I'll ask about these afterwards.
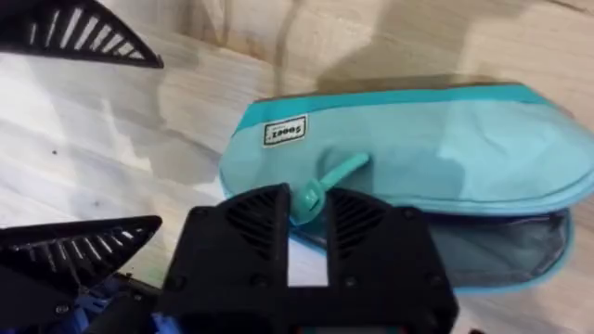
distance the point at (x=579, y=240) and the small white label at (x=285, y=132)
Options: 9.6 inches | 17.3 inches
9.6 inches
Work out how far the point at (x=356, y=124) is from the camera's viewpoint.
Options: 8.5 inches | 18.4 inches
8.5 inches
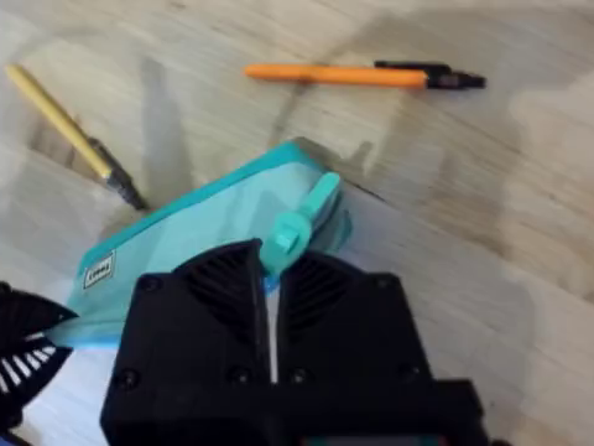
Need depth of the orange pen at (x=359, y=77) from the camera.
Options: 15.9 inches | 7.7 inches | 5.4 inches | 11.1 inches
11.1 inches
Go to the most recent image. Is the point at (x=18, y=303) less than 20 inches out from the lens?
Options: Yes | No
Yes
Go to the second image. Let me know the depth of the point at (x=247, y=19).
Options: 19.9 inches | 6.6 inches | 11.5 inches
11.5 inches
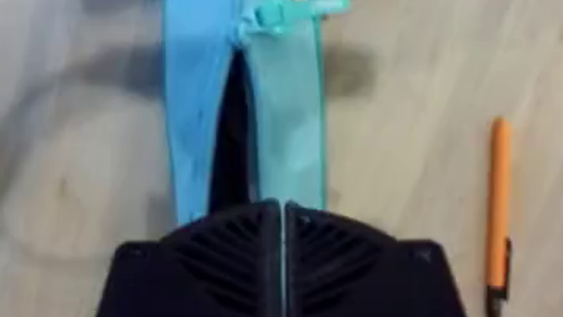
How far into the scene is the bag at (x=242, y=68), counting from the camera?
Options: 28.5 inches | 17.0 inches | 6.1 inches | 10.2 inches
10.2 inches
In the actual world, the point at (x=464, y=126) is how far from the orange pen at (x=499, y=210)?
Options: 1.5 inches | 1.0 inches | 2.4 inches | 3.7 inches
2.4 inches
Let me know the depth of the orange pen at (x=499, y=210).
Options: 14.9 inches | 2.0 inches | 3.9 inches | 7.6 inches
14.9 inches
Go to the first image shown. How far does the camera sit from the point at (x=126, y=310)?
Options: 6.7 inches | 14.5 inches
14.5 inches
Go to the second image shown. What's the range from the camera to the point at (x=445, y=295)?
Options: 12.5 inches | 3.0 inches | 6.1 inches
12.5 inches
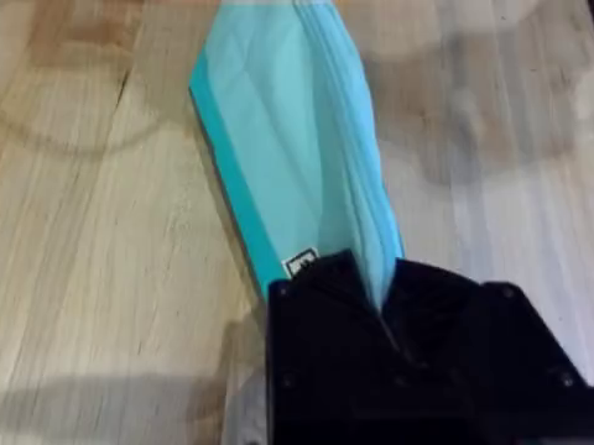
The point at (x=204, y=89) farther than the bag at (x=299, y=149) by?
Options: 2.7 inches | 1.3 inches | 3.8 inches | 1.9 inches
1.3 inches
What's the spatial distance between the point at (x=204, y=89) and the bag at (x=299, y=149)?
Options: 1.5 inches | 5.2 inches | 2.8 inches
2.8 inches
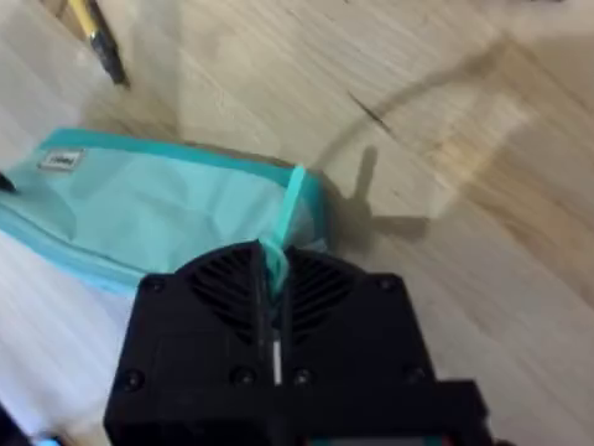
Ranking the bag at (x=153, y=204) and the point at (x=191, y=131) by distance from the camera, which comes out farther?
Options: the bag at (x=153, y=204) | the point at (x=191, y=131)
the point at (x=191, y=131)
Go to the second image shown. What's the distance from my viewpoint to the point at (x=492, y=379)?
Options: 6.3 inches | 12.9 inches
12.9 inches
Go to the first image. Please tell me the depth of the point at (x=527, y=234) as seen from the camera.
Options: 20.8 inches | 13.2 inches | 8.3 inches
8.3 inches
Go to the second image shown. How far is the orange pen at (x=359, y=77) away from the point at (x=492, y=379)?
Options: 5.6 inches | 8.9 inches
8.9 inches
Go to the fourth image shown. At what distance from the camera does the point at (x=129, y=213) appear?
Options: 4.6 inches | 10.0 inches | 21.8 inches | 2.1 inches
10.0 inches
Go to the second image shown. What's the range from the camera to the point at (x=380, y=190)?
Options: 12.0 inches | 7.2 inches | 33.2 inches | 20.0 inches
12.0 inches
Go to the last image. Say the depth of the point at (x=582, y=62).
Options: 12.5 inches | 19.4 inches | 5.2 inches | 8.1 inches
8.1 inches
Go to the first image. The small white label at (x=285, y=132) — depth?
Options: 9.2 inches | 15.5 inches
9.2 inches
